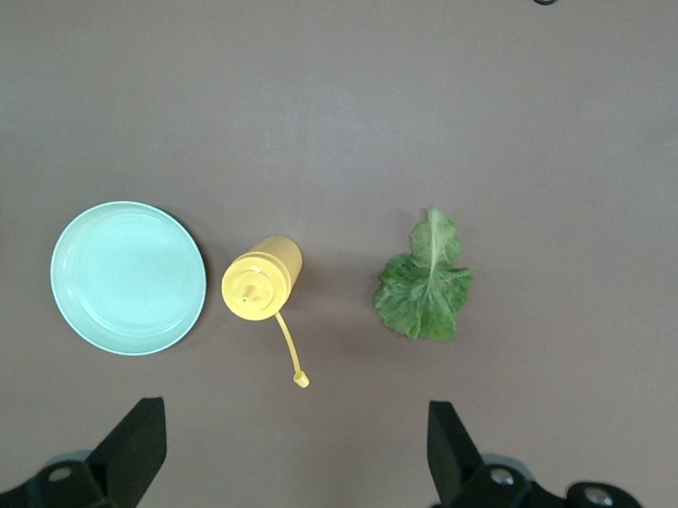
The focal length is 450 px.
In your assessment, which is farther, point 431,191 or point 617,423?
point 617,423

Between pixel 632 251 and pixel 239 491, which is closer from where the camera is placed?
pixel 632 251

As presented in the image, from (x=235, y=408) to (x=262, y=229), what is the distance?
24.8cm

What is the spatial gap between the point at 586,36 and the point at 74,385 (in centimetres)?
79.6

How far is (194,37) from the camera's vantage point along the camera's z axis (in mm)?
536

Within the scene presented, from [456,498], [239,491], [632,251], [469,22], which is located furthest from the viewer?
[239,491]

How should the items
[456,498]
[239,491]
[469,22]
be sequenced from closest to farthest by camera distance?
[456,498] < [469,22] < [239,491]

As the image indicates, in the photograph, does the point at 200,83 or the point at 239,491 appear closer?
the point at 200,83

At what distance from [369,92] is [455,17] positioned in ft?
0.44

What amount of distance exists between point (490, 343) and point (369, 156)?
0.29 meters

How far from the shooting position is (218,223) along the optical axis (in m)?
0.57

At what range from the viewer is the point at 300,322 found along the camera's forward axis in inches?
23.13

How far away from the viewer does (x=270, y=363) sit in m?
0.60

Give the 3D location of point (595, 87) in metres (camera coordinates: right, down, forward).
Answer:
(0.312, -0.204, 0.543)

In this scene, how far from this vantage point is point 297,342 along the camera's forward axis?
0.59 meters

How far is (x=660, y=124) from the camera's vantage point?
0.55 metres

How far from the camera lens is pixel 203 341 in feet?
1.94

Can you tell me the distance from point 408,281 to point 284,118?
0.26 meters

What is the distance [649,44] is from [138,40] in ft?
2.03

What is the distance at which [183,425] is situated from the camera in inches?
24.00

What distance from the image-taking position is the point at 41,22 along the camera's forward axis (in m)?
0.53

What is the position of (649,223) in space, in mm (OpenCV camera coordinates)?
(393, -39, 567)

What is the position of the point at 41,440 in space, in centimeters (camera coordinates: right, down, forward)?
(-41.7, 26.1, 61.4)
